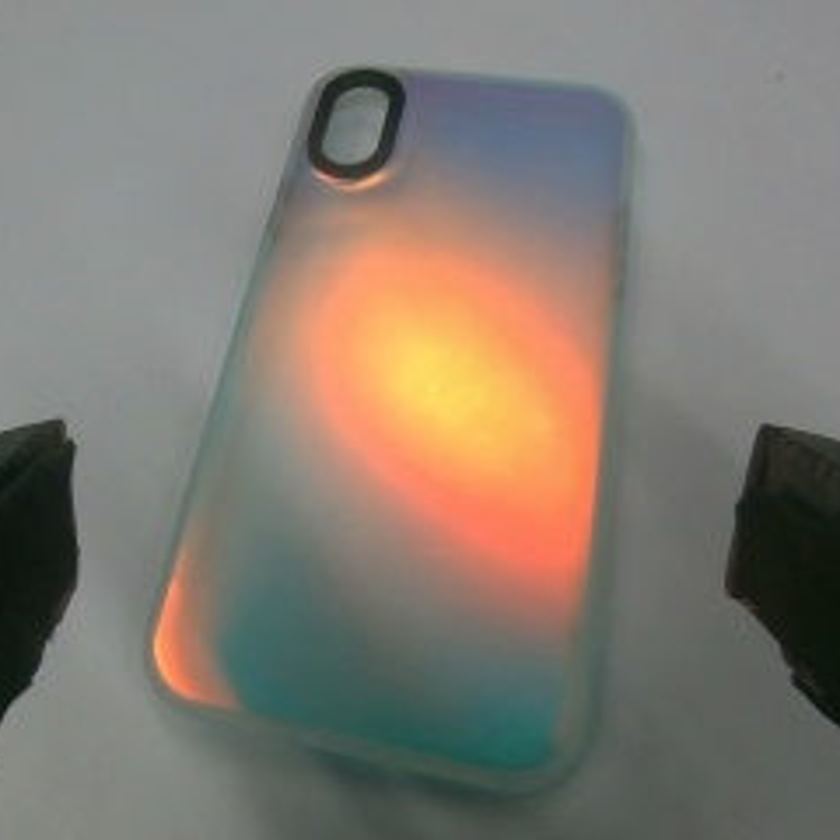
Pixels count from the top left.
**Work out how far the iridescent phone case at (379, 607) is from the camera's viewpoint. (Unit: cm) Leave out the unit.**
13.4

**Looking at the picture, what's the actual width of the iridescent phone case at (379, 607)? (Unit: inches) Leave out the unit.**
2.9

